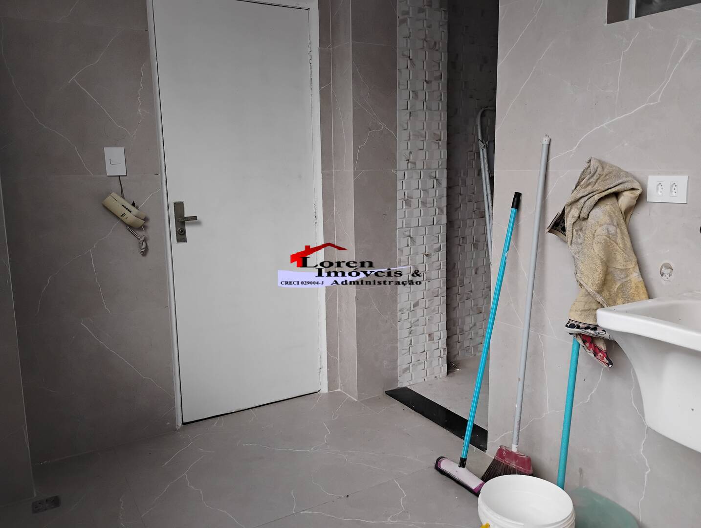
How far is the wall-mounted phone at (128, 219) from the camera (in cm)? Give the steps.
Opposite edges: (106, 196), (148, 249)
Actual size parallel to the image plane ≈ 28.7 cm
Size in pixels = sqrt((148 - 106)^2 + (249 - 196)^2) = 68 px
Focal length ≈ 570 px
Depth = focal length * actual size / size in pixels = 570 * 28.7 / 68 = 240.6 cm
